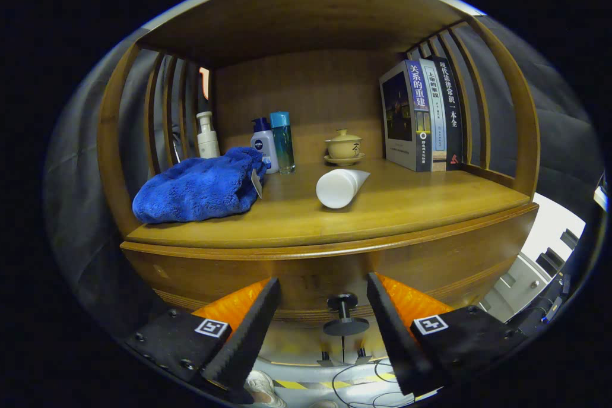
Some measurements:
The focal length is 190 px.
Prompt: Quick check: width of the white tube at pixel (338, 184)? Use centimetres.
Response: Best guess: 3.8 cm.

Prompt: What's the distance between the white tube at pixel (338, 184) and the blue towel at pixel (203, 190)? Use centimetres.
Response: It comes to 14.7 cm.

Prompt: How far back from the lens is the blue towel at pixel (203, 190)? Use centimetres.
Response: The depth is 18.5 cm.

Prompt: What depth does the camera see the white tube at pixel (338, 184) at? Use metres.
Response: Looks like 0.191 m.

